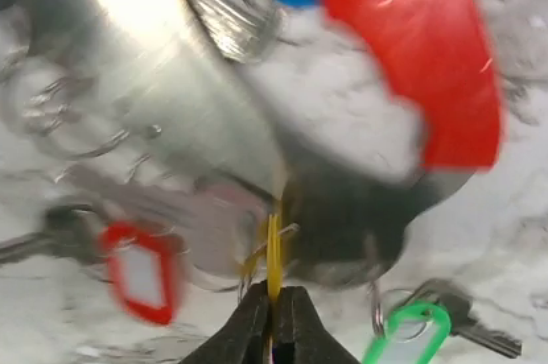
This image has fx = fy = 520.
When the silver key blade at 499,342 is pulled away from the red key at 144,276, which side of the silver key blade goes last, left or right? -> left
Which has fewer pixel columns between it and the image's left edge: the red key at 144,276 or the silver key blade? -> the red key
